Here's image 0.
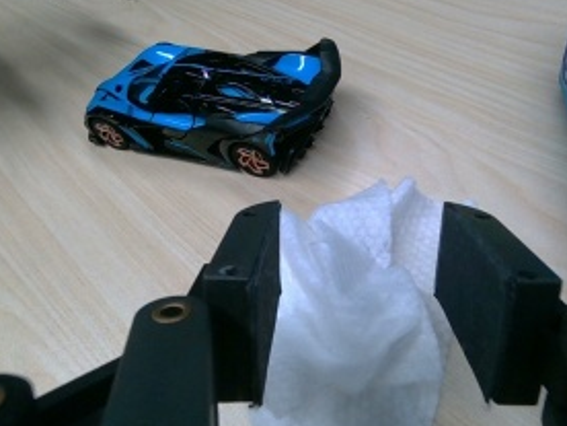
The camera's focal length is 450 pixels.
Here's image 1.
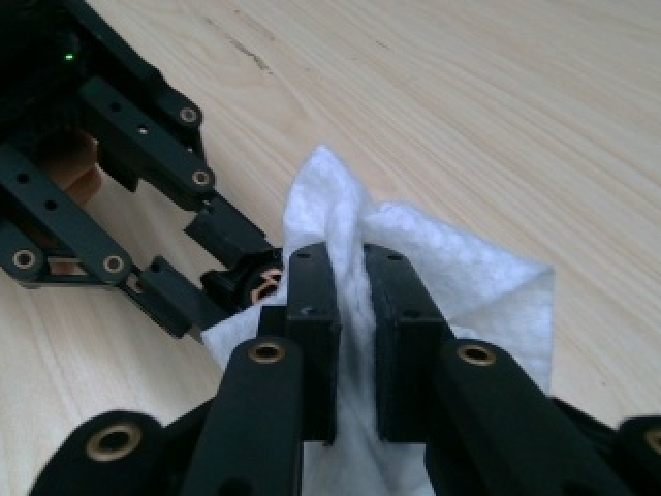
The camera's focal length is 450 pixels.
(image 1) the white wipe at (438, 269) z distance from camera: 0.103 m
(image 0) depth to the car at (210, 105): 0.215 m
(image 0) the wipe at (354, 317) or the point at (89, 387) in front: the point at (89, 387)
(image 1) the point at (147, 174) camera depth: 0.144 m
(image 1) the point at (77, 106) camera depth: 0.133 m
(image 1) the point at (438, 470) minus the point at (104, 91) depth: -0.064 m
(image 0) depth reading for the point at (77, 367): 0.178 m
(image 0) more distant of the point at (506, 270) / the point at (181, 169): the point at (181, 169)
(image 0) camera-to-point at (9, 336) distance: 0.193 m
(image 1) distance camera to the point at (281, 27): 0.332 m
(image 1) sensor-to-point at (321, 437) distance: 0.077 m
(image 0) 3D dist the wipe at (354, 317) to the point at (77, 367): 0.109 m
